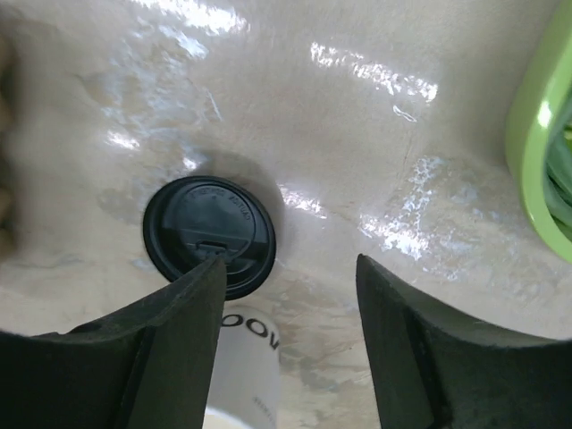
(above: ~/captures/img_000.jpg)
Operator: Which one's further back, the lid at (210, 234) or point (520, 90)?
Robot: The lid at (210, 234)
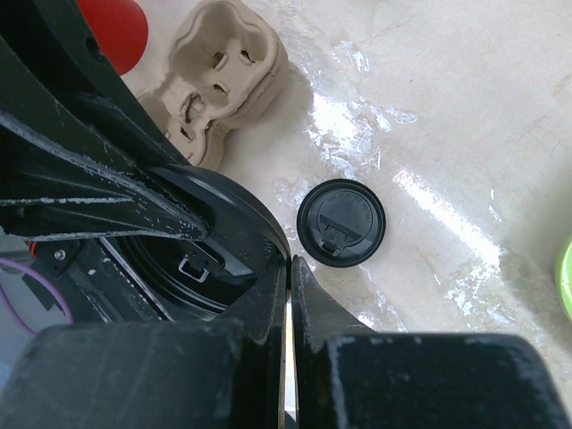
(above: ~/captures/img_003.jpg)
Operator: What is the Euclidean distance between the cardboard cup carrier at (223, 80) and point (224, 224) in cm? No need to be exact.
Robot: 27 cm
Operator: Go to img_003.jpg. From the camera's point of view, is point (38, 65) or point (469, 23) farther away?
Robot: Point (469, 23)
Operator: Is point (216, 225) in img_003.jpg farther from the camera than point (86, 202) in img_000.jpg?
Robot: No
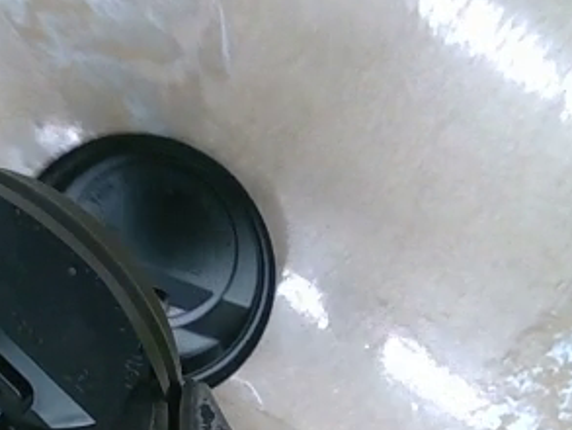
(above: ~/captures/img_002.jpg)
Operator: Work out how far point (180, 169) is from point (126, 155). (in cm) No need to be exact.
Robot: 2 cm
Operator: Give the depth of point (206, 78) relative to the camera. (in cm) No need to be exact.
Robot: 25 cm
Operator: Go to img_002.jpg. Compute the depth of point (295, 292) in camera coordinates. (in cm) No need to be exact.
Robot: 27 cm
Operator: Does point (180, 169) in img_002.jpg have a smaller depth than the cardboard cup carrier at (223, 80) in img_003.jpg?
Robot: Yes
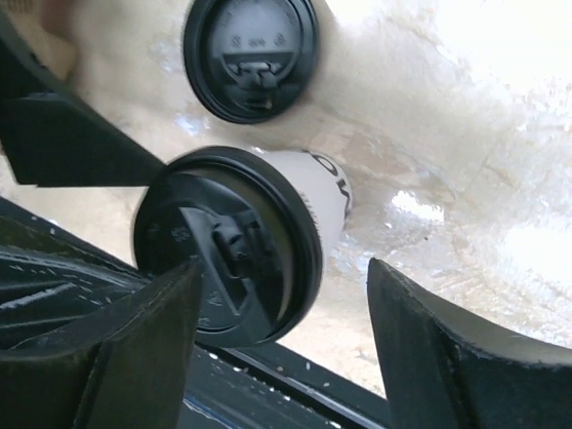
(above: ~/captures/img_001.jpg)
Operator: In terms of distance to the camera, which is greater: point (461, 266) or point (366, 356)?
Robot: Point (366, 356)
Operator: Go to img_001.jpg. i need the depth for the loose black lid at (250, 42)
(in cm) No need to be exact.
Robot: 25 cm
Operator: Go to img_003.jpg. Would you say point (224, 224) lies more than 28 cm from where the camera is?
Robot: No
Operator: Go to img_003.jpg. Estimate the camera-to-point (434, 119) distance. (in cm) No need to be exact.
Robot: 36 cm
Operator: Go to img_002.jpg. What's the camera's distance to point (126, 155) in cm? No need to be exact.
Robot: 25 cm
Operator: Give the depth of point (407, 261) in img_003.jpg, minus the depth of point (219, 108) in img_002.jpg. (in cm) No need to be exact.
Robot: 11 cm
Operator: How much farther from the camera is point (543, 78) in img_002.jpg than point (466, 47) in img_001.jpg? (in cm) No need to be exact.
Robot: 3 cm
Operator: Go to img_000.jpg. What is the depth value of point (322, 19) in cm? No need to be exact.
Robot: 21 cm
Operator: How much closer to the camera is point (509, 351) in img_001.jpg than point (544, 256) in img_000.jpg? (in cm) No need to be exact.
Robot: 18 cm
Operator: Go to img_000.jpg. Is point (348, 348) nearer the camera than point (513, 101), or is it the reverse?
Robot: Point (513, 101)
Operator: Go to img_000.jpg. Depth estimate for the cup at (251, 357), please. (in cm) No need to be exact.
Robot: 23 cm
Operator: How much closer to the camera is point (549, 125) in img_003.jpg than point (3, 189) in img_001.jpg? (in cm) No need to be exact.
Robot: 8 cm
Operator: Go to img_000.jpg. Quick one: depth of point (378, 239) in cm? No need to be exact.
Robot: 26 cm
